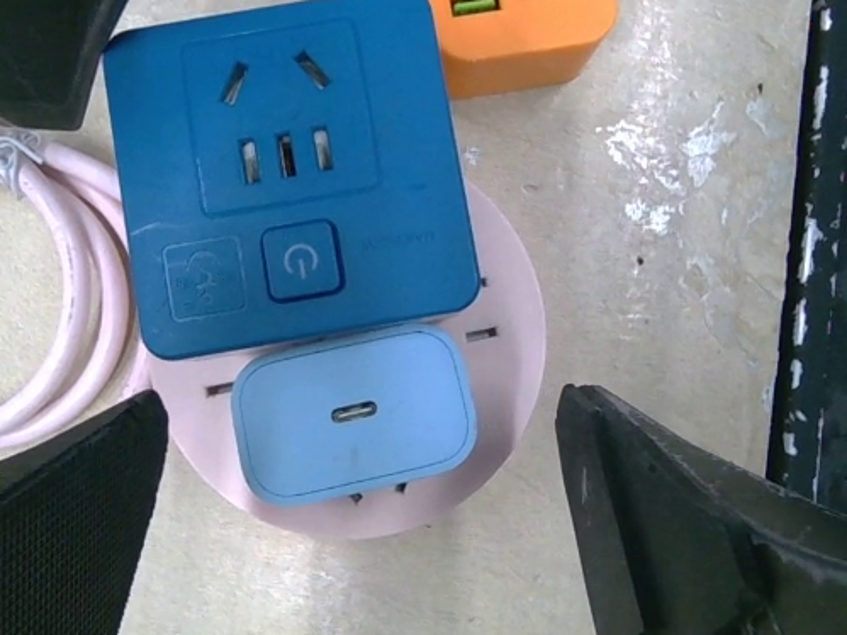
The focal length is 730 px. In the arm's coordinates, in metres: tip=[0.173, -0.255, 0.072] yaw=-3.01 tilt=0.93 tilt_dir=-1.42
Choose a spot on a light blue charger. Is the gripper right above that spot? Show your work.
Light blue charger: pixel (353, 408)
Going straight down, the gripper lands at: (372, 399)
Offset right in the picture ≈ -0.002 m
Offset up in the picture ≈ 0.000 m
Picture right, in the arm's axes = (cos(yaw), sin(yaw)) = (cos(-3.01), sin(-3.01)) = (-0.991, -0.131)
Picture up, in the arm's axes = (-sin(yaw), cos(yaw)) = (0.131, -0.991)
Move = offset right * picture right + offset up * picture up = -0.002 * (-0.991, -0.131) + 0.000 * (0.131, -0.991) = (0.002, 0.000) m
Target = tip + move = (0.173, -0.255) + (0.002, 0.000) = (0.175, -0.255) m
Distance to move = sqrt(0.002^2 + 0.000^2) = 0.002 m
Lined up (within 0.02 m)? 0.002 < 0.02, so yes
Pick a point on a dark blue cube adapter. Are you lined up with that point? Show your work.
Dark blue cube adapter: pixel (297, 218)
Going straight down, the gripper lands at: (372, 399)
Offset right in the picture ≈ -0.011 m
Offset up in the picture ≈ 0.033 m
Picture right, in the arm's axes = (cos(yaw), sin(yaw)) = (cos(-3.01), sin(-3.01)) = (-0.991, -0.131)
Picture up, in the arm's axes = (-sin(yaw), cos(yaw)) = (0.131, -0.991)
Move = offset right * picture right + offset up * picture up = -0.011 * (-0.991, -0.131) + 0.033 * (0.131, -0.991) = (0.015, -0.031) m
Target = tip + move = (0.173, -0.255) + (0.015, -0.031) = (0.188, -0.286) m
Distance to move = sqrt(0.015^2 + (-0.031)^2) = 0.034 m
Lined up (within 0.02 m)? 0.034 >= 0.02, so no
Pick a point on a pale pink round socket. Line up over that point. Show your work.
Pale pink round socket: pixel (508, 311)
Going straight down, the gripper lands at: (372, 399)
Offset right in the picture ≈ 0.031 m
Offset up in the picture ≈ 0.020 m
Picture right, in the arm's axes = (cos(yaw), sin(yaw)) = (cos(-3.01), sin(-3.01)) = (-0.991, -0.131)
Picture up, in the arm's axes = (-sin(yaw), cos(yaw)) = (0.131, -0.991)
Move = offset right * picture right + offset up * picture up = 0.031 * (-0.991, -0.131) + 0.020 * (0.131, -0.991) = (-0.028, -0.024) m
Target = tip + move = (0.173, -0.255) + (-0.028, -0.024) = (0.145, -0.279) m
Distance to move = sqrt((-0.028)^2 + (-0.024)^2) = 0.037 m
Lined up to begin with (within 0.02 m)? 0.037 >= 0.02, so no
